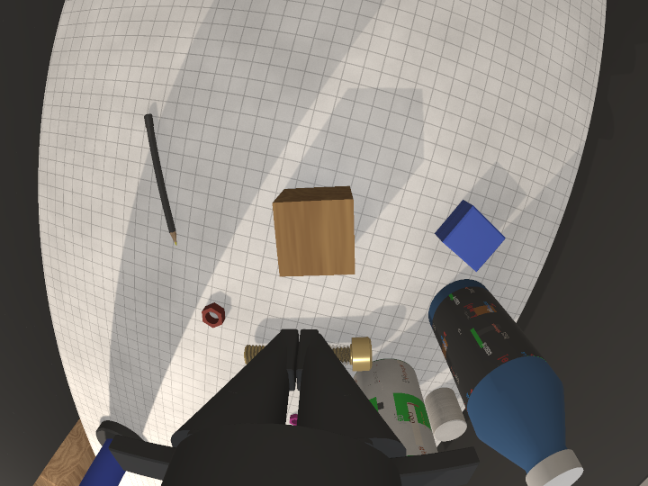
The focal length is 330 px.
Input: what's the forward distance to the cylinder at (445, 414) from the fingertips along the approach axis
Output: 10.2 centimetres
Input: Is my hand nearer to the bottle at (504, 382) or to the block at (470, 235)?
Output: The bottle
Input: if the hand moves 4 centimetres straight ahead, does it still fall short of the block at (315, 231)
Output: Yep
